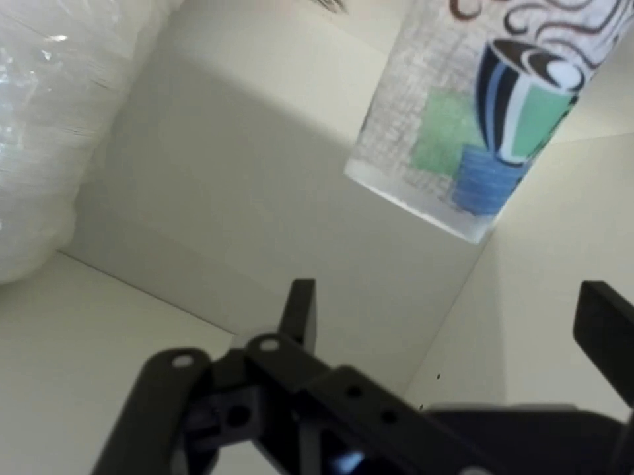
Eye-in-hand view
hey which is further back, the spot at pixel column 398, row 407 or the spot at pixel column 146, row 161
The spot at pixel column 146, row 161 is farther.
How far back from the lens is the spot at pixel column 496, row 62? Roughly is fine.
Somewhere near 14cm.
The spot at pixel column 346, row 316 farther than the spot at pixel column 57, row 201 by? Roughly is fine.
The spot at pixel column 346, row 316 sits 13cm further back.
Which one is more distant from the lens: the spot at pixel column 5, row 266 or the spot at pixel column 258, row 161?
Looks like the spot at pixel column 258, row 161.
Work out how far the spot at pixel column 5, row 266 is from the spot at pixel column 258, row 161. Roughly is fine.
My estimate is 20cm.
